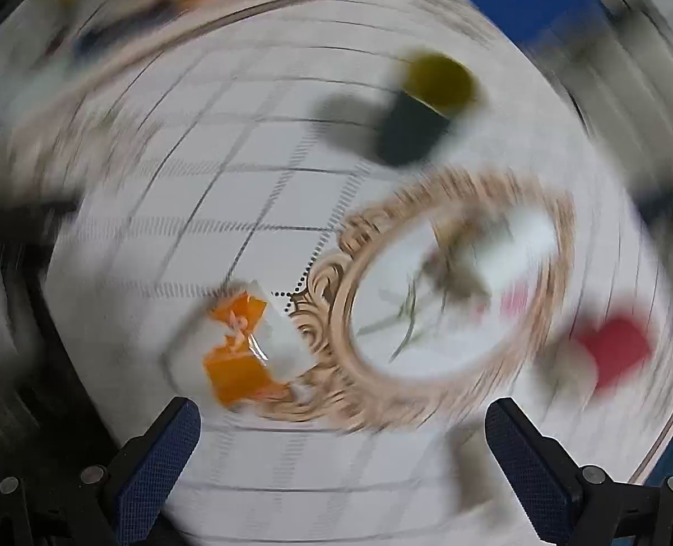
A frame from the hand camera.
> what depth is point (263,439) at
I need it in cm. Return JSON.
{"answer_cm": 26.1}
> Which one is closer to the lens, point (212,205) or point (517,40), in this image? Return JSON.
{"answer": "point (212,205)"}
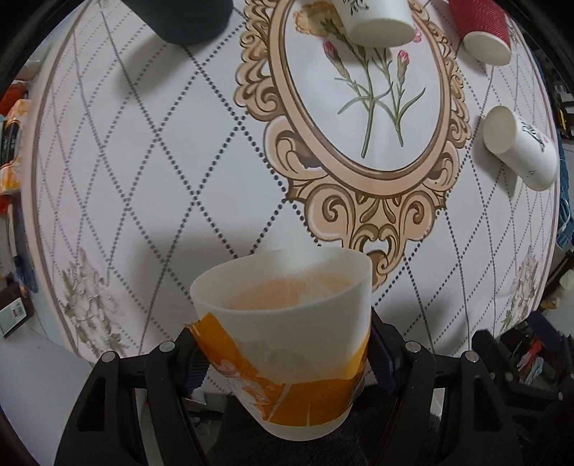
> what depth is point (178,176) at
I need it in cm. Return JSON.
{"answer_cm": 14.7}
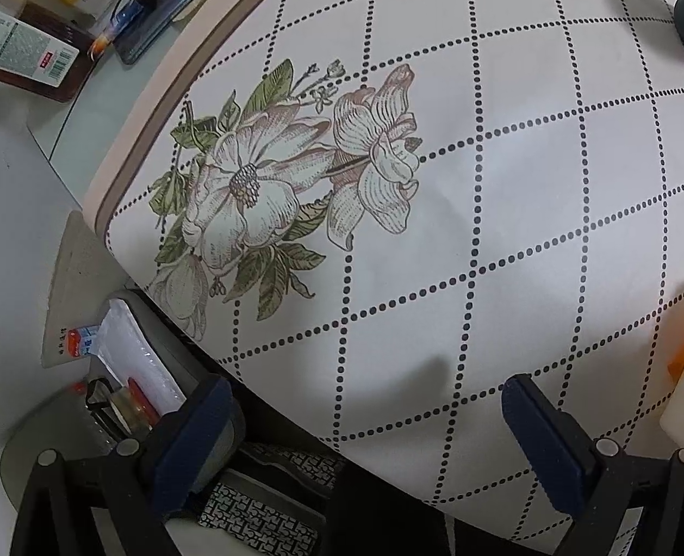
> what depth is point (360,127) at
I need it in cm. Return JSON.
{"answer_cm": 15.1}
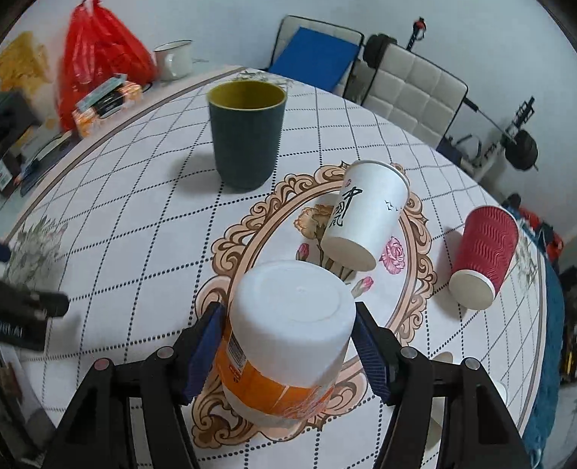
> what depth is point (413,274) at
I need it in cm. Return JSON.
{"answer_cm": 22.8}
